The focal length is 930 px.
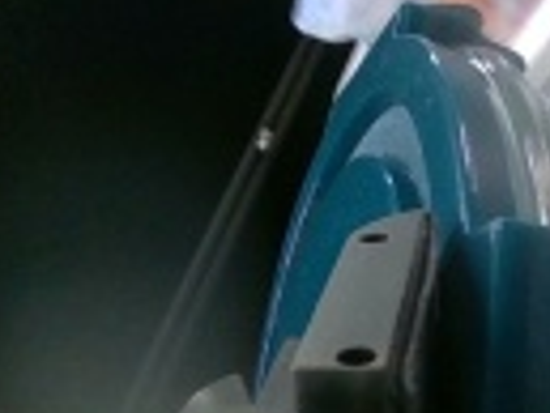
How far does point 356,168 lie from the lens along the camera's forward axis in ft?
0.730

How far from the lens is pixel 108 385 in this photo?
4.168 ft

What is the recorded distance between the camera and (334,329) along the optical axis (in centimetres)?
8.3

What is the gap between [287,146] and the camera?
140.4cm

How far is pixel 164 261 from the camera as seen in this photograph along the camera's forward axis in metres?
1.343

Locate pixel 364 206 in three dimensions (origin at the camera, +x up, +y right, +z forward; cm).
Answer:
(0.0, 2.2, 21.8)

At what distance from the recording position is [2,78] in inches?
56.65

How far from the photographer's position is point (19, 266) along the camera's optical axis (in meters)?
1.332

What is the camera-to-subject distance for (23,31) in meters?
1.468

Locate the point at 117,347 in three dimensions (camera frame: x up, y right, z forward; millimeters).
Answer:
(-185, -194, 1292)

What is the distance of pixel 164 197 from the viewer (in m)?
1.383

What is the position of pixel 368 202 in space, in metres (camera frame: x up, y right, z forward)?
(0.001, 0.022, 0.216)
